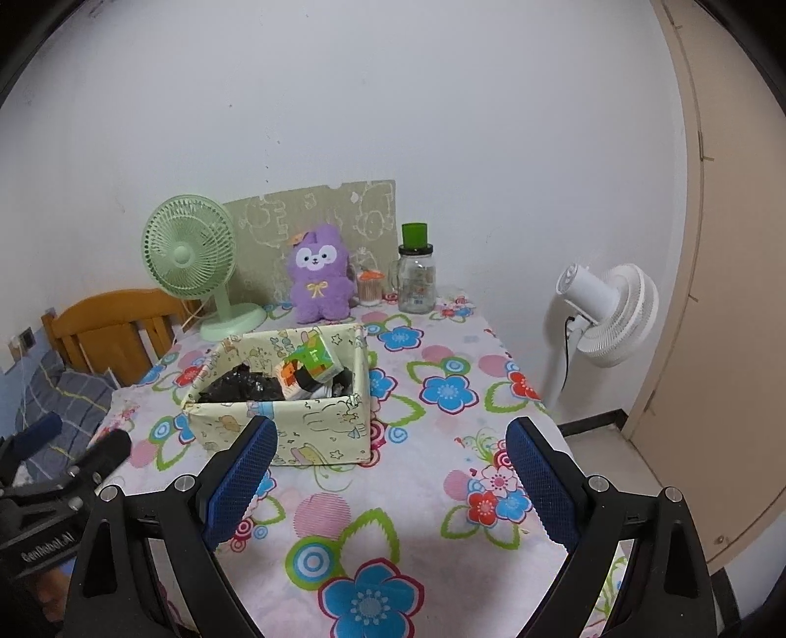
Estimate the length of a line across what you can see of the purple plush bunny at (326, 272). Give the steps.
Real size ≈ 12.6 cm
Edges: (290, 276), (347, 270)
Size in pixels = √((347 - 290)² + (276 - 270)²) = 57 px
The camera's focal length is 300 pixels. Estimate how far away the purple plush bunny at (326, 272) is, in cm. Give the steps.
Depth = focal length · real size / size in pixels = 300 · 12.6 / 57 = 66.3 cm
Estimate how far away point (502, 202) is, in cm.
67.1
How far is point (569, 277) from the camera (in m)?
0.635
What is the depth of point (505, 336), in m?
0.850
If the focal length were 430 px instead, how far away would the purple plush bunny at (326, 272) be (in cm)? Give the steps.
Depth = focal length · real size / size in pixels = 430 · 12.6 / 57 = 95.1 cm
